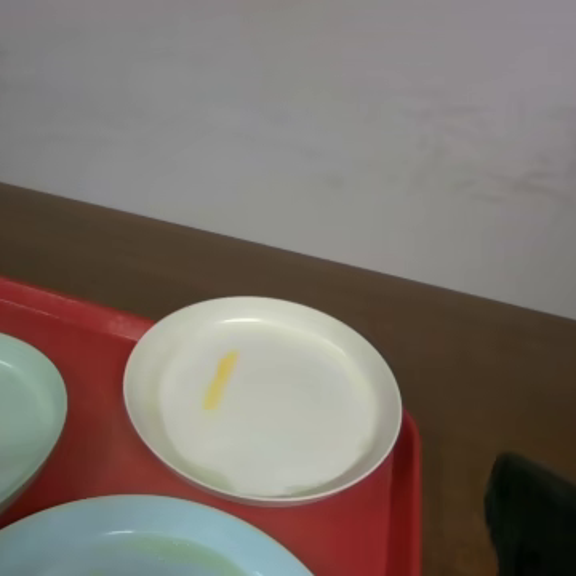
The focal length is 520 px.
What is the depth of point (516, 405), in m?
0.423
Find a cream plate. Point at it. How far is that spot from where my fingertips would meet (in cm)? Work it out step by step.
Where the fingertips would meet: pixel (234, 476), depth ≈ 9.5 cm
Cream plate: pixel (264, 392), depth ≈ 37.6 cm
Forward = object depth − fingertip depth = 37.6 − 9.5 = 28.1 cm
Right of the fingertips ≈ 2.1 cm
Down from the fingertips ≈ 4.2 cm
Distance = √(forward² + right² + down²) = √(28.1² + 2.1² + 4.2²) = 28.5 cm
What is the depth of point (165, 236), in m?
0.635
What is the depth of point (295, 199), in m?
0.613
